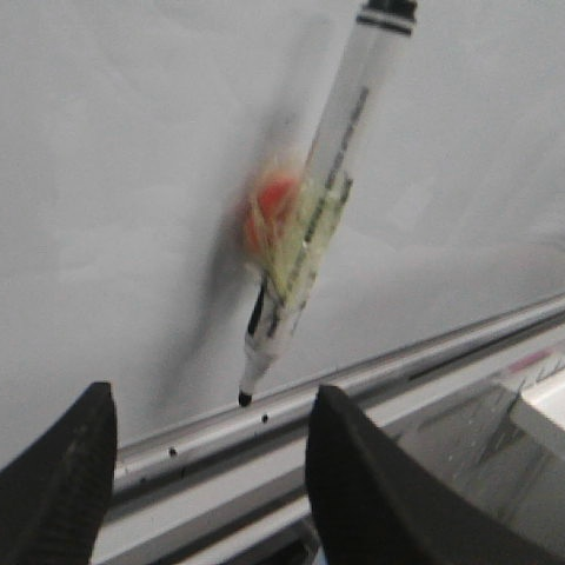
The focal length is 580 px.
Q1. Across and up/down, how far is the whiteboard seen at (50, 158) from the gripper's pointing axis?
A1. 3.7 cm to the left; 4.7 cm up

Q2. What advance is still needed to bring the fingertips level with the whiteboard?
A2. ~3.6 cm

